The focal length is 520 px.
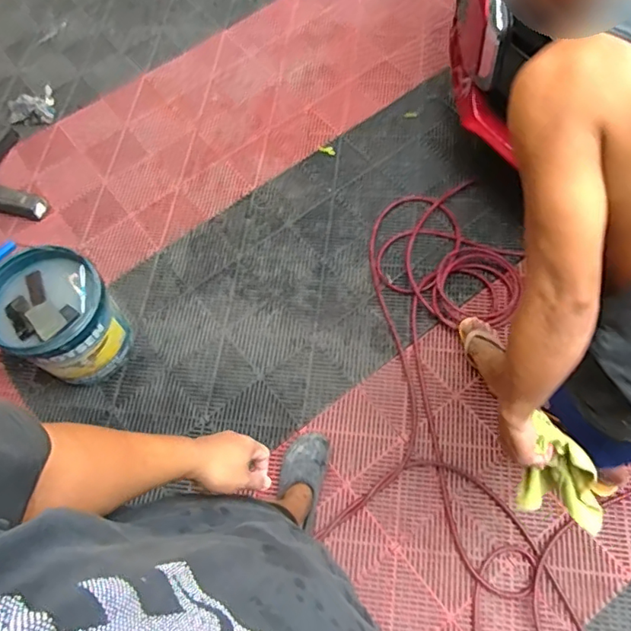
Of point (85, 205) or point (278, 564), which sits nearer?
point (278, 564)

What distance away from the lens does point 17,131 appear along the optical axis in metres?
2.151

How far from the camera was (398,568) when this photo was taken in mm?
1276

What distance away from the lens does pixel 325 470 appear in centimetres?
136.5

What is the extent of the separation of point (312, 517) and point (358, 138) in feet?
4.433

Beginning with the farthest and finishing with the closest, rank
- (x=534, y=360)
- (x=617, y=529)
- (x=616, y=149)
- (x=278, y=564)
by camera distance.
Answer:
(x=617, y=529) → (x=534, y=360) → (x=616, y=149) → (x=278, y=564)

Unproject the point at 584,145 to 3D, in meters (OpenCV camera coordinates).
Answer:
(0.301, -0.190, 0.594)

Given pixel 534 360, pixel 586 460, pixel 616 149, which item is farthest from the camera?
pixel 586 460

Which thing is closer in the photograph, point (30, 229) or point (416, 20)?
point (30, 229)

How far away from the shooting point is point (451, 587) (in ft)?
4.076

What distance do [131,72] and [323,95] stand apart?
88.4 centimetres

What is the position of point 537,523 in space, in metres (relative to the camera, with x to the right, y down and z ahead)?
(0.558, 0.522, 1.285)

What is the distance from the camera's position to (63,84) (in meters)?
2.306

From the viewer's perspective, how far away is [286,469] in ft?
4.458

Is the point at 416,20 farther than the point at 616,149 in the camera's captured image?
Yes

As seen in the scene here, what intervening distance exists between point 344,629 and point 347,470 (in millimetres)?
1051

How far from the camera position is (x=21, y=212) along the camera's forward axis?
6.411 feet

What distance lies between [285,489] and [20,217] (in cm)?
144.8

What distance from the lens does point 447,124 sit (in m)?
1.958

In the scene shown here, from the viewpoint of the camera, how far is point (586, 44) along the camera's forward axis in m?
0.578

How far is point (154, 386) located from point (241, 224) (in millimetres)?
629

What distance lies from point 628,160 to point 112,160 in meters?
1.879

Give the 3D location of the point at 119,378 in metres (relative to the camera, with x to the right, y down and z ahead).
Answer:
(-0.604, 0.197, 1.617)
